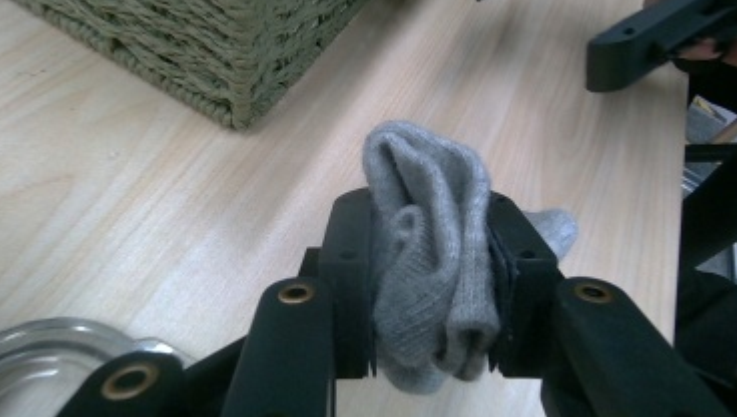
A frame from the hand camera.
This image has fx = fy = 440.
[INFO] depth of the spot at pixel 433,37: 23 centimetres
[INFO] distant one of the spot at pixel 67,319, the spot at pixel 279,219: the spot at pixel 279,219
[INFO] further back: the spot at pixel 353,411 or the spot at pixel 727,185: the spot at pixel 727,185
